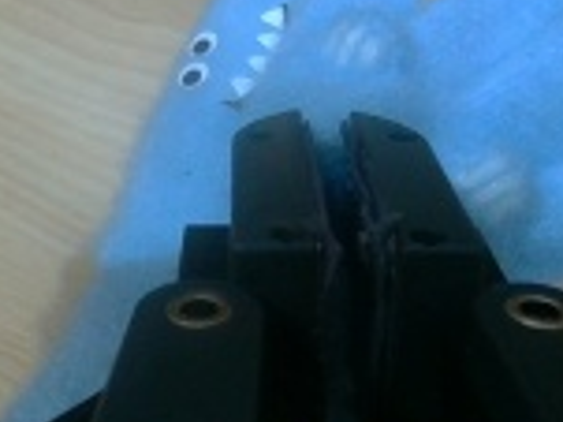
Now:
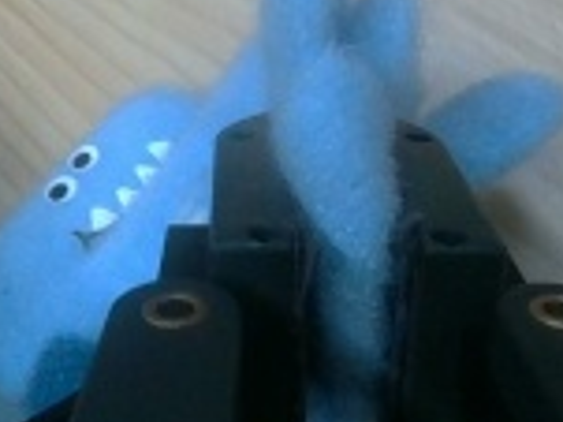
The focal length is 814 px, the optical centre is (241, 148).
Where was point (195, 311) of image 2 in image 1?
on the gripper
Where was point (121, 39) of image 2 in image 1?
[91, 120]
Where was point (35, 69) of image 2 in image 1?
[32, 149]
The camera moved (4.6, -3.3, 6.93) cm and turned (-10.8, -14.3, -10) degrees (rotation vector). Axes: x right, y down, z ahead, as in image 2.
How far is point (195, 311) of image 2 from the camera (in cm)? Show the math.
Match in image 1: it moves with the camera, so can't triangulate
Depth by eye: about 7.2 cm
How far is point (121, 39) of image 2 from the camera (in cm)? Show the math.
Match in image 1: (91, 120)
Lens distortion: small
Without the rotation = (91, 120) rotated by (10.8, 14.3, 10) degrees = (315, -43)
Shift in x = 315 - 121 = 194 px
Pixels from centre = 315 - 241 = 74 px
Depth = (focal length * move right - pixels from centre * move ahead) / shift = (814 * 4.6 - 74 * 6.93) / 194 = (3744.4 - 512.82) / 194 = 3231.58 / 194 = 16.7 cm
